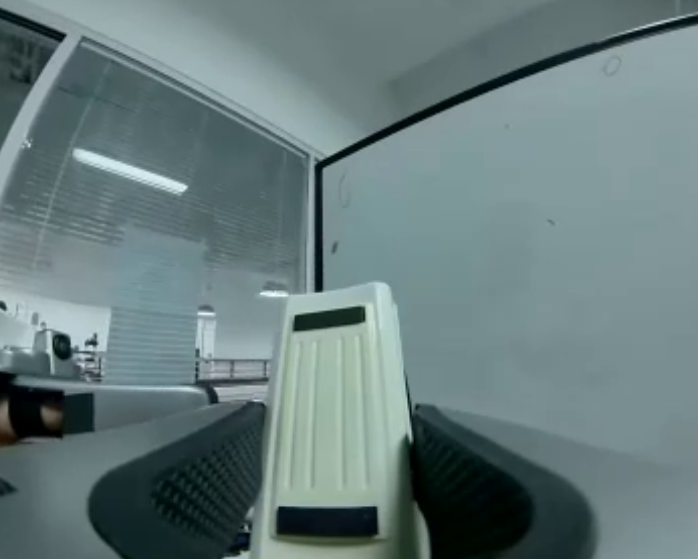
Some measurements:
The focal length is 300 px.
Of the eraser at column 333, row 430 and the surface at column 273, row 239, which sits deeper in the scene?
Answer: the surface at column 273, row 239
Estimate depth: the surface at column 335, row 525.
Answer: 9.1 centimetres
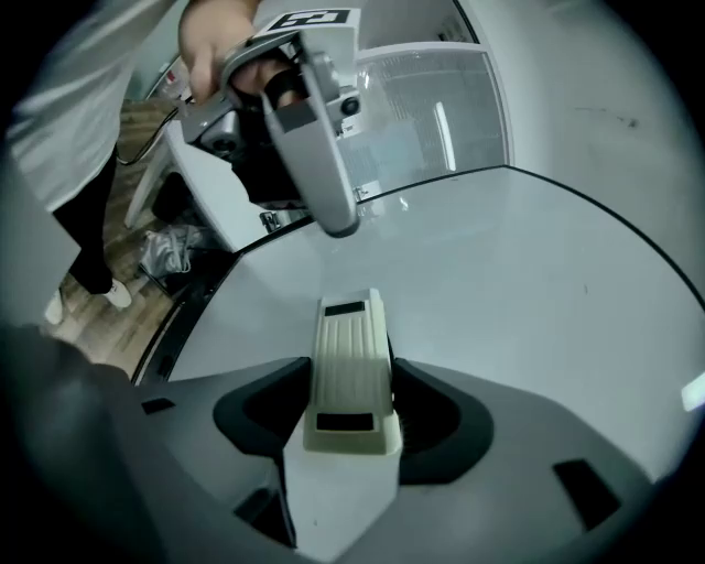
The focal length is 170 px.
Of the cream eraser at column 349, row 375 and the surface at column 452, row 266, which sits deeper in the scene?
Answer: the surface at column 452, row 266
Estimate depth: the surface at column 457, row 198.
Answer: 27.1 centimetres
